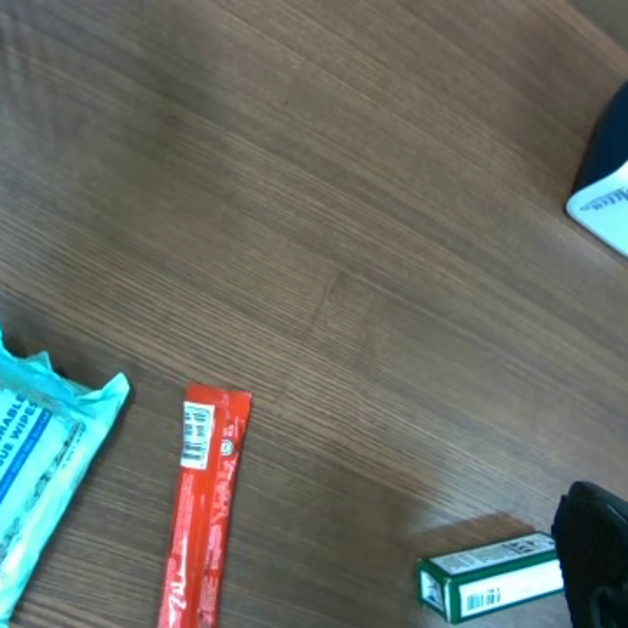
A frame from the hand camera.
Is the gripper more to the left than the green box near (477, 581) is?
yes
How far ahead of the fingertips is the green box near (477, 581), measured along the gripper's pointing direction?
Approximately 14.2 centimeters.
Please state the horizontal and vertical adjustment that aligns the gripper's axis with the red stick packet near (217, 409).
It's 3.2 centimeters left and 10.2 centimeters down in the gripper's frame.
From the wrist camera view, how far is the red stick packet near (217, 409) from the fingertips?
It measures 20.4 centimeters.
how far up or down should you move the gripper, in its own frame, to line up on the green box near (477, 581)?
For the arm to point straight at the green box near (477, 581), its up/down shift in gripper coordinates is 19.5 centimeters down.
